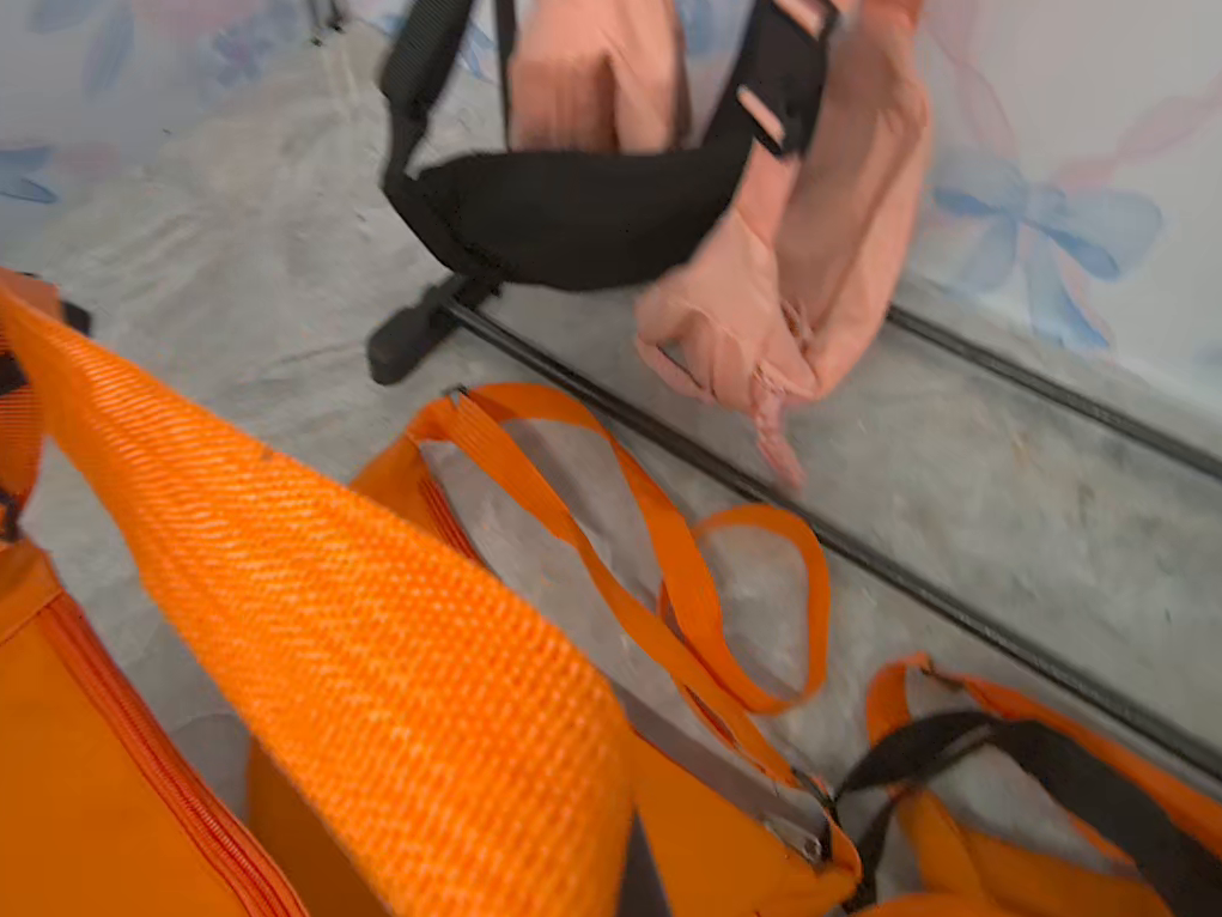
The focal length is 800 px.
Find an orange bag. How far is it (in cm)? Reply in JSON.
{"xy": [747, 886], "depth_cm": 35.2}
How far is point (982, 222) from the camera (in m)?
0.592
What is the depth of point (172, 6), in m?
0.717
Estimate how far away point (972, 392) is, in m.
0.581
